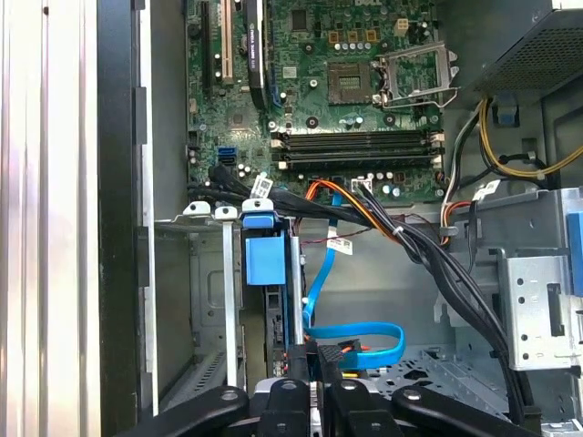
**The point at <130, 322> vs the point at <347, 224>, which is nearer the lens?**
The closer one is the point at <130, 322>.

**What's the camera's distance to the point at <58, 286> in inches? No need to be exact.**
The depth is 14 inches.

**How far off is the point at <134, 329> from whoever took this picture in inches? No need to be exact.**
Close to 7 inches.

